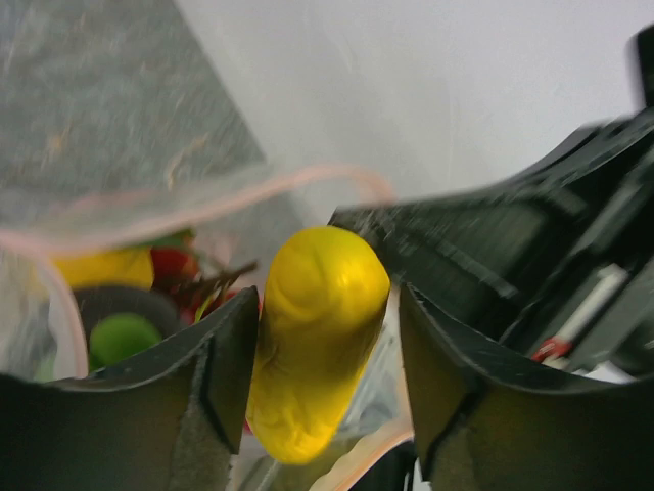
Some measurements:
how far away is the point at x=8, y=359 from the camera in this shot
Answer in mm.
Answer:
286 millimeters
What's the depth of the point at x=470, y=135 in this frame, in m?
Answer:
0.509 meters
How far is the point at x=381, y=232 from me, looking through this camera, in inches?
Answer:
6.2 inches
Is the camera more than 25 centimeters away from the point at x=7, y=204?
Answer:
yes
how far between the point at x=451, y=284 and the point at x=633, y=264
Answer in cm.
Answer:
6.0 centimeters
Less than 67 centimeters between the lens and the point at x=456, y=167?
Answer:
yes
